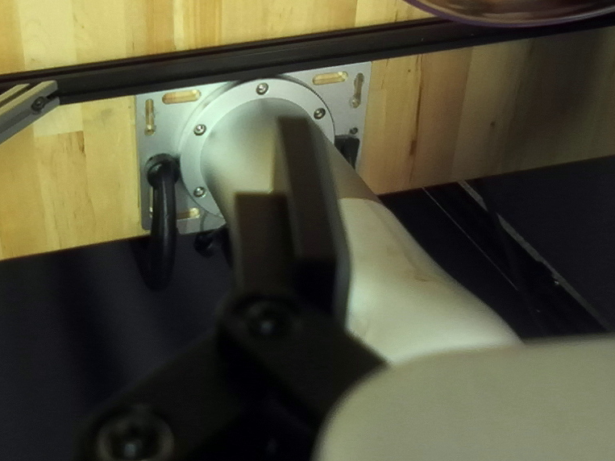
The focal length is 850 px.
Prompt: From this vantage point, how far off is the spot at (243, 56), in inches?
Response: 24.5 inches

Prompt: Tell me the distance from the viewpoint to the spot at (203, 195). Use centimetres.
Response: 67.1 centimetres

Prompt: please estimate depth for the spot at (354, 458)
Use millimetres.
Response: 73 millimetres

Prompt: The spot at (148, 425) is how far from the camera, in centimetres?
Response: 9.3 centimetres

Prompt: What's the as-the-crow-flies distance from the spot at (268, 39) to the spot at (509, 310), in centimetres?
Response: 44.1 centimetres

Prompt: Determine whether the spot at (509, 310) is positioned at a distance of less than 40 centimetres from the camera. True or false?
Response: false

